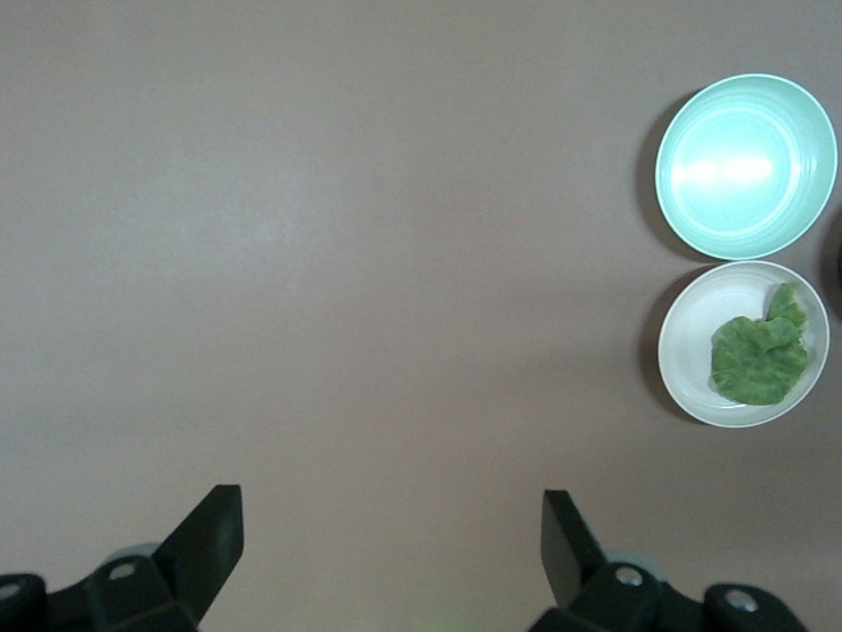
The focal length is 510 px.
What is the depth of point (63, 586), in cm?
66.8
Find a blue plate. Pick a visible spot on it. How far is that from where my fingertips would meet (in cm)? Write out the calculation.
Where the fingertips would meet: at (393, 514), depth ~ 16.4 cm
Blue plate: at (746, 154), depth ~ 57.0 cm
Ahead = object depth - fingertip depth = 57.0 - 16.4 = 40.6 cm
Right of the fingertips ~ 37.3 cm
Down from the fingertips ~ -25.0 cm
Total distance = sqrt(ahead**2 + right**2 + down**2) = sqrt(40.6**2 + 37.3**2 + (-25.0)**2) = 60.5 cm
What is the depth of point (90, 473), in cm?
64.5
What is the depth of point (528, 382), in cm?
62.0
